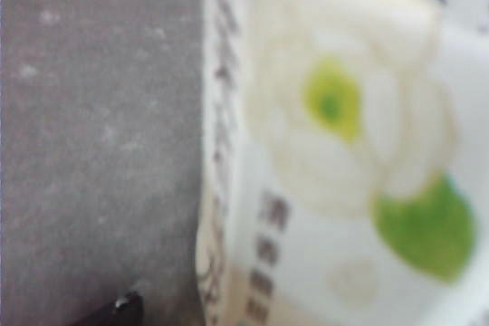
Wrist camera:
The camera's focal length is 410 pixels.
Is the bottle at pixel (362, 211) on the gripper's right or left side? right
